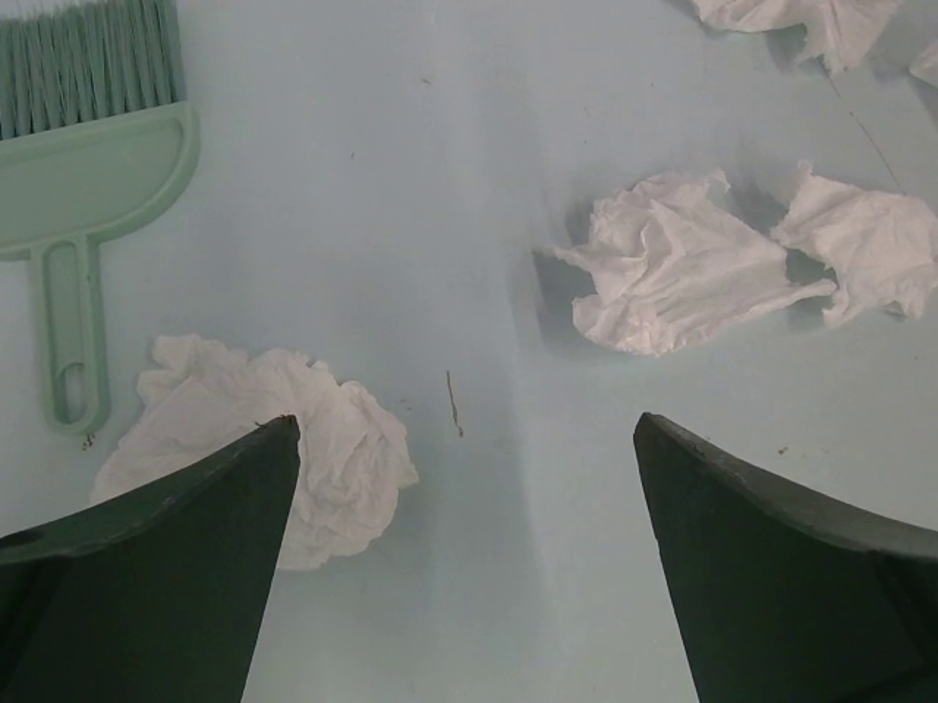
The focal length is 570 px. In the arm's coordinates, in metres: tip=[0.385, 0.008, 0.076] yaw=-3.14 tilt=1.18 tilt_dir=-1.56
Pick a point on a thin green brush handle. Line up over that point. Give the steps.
Thin green brush handle: pixel (63, 267)
Spot straight below the gripper: (475, 453)
Error right in the picture ≈ -0.165 m
Error up in the picture ≈ 0.075 m
Picture right, in the arm's axes = (cos(yaw), sin(yaw)) = (cos(-3.14), sin(-3.14)) = (-1.000, -0.002)
Picture up, in the arm's axes = (-sin(yaw), cos(yaw)) = (0.002, -1.000)
Move = error right × picture right + error up × picture up = -0.165 × (-1.000, -0.002) + 0.075 × (0.002, -1.000) = (0.165, -0.075) m
New position = tip + move = (0.385, 0.008) + (0.165, -0.075) = (0.550, -0.067) m
Length of the move = √(0.165² + (-0.075)²) = 0.181 m
Lined up to begin with (within 0.02 m)? 0.181 ≥ 0.02, so no
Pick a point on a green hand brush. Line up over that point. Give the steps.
Green hand brush: pixel (98, 125)
Spot straight below the gripper: (475, 453)
Error right in the picture ≈ -0.157 m
Error up in the picture ≈ 0.136 m
Picture right, in the arm's axes = (cos(yaw), sin(yaw)) = (cos(-3.14), sin(-3.14)) = (-1.000, -0.002)
Picture up, in the arm's axes = (-sin(yaw), cos(yaw)) = (0.002, -1.000)
Move = error right × picture right + error up × picture up = -0.157 × (-1.000, -0.002) + 0.136 × (0.002, -1.000) = (0.157, -0.136) m
New position = tip + move = (0.385, 0.008) + (0.157, -0.136) = (0.542, -0.128) m
Length of the move = √(0.157² + (-0.136)²) = 0.208 m
Lined up to begin with (within 0.02 m)? 0.208 ≥ 0.02, so no
